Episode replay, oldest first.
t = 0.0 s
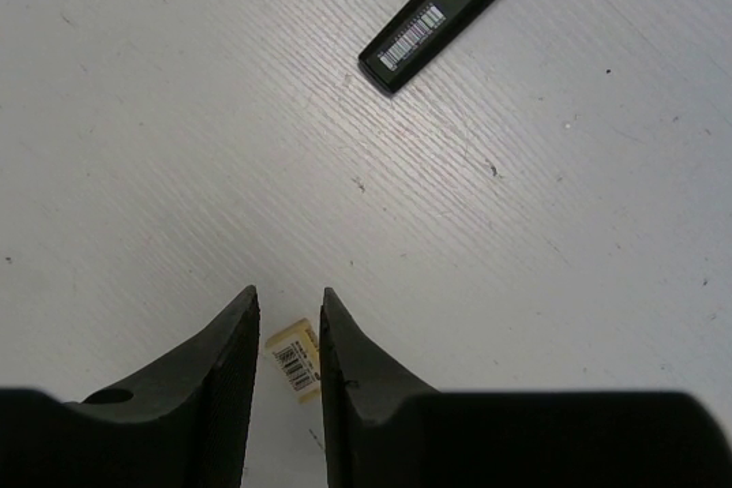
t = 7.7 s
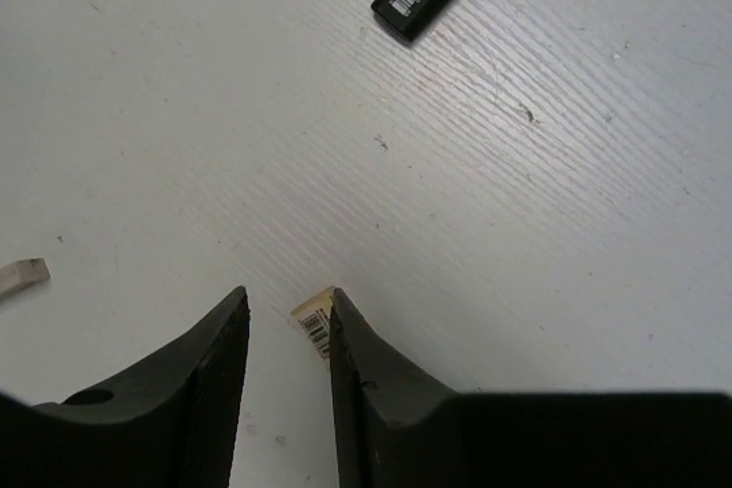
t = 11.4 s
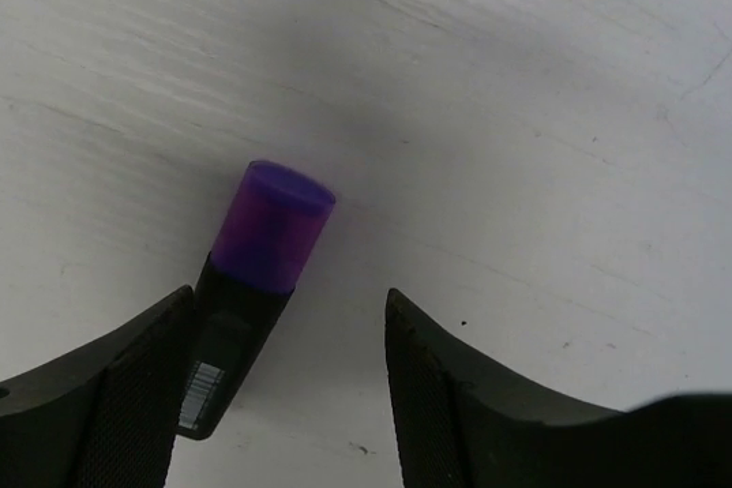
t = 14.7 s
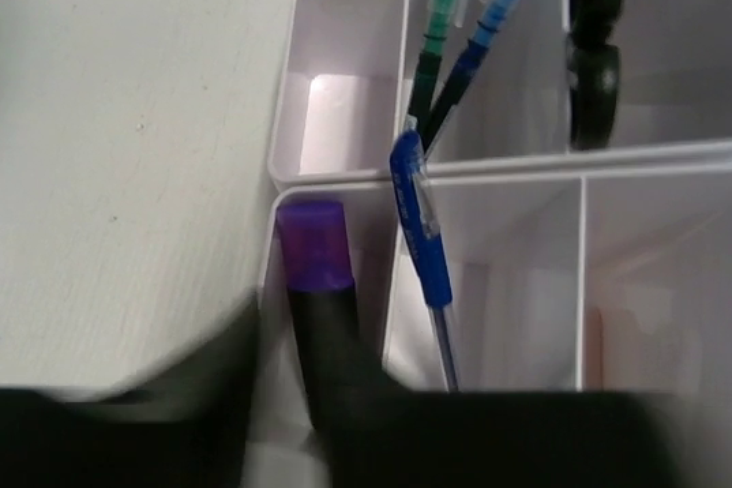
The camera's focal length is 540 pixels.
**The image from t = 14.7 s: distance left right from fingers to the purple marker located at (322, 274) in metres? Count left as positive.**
-0.010

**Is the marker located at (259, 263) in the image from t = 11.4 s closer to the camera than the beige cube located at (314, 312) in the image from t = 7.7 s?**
Yes

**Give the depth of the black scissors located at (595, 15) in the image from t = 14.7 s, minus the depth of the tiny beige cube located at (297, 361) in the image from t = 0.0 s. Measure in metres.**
-0.104

